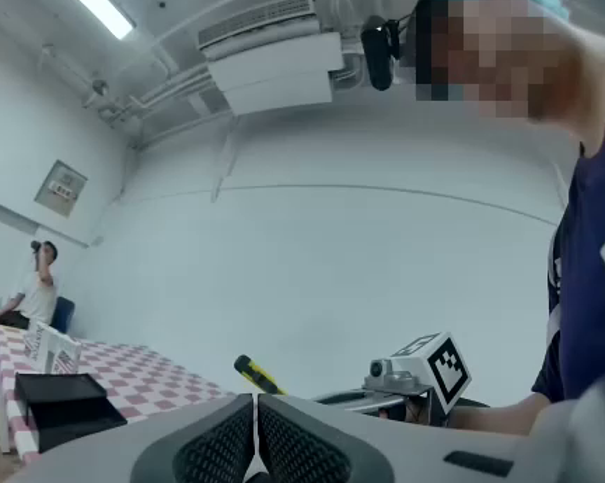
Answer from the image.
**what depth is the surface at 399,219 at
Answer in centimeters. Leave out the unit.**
126.3

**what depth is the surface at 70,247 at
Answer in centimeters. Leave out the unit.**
158.4

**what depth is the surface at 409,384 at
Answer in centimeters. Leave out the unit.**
18.4

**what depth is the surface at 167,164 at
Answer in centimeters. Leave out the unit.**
206.2

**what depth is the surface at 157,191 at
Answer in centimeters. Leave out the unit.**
189.2

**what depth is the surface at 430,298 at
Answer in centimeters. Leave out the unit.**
102.8

